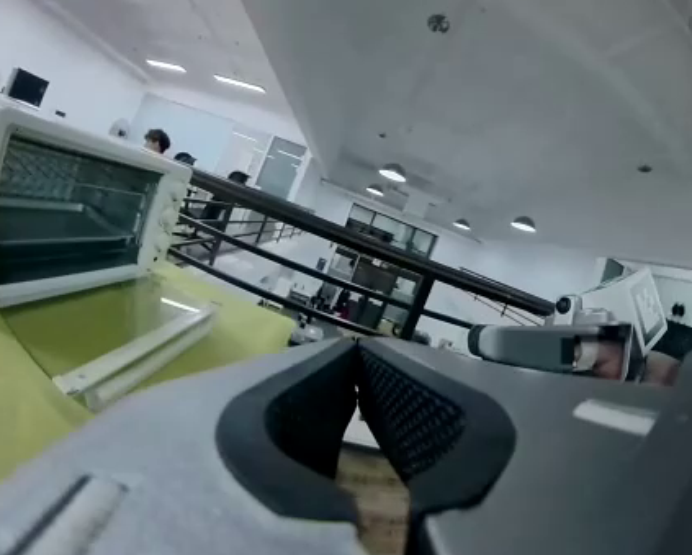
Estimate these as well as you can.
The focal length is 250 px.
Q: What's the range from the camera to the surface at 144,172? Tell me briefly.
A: About 0.408 m.
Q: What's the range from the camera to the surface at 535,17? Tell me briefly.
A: About 1.002 m.
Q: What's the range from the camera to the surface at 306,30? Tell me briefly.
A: About 1.424 m.
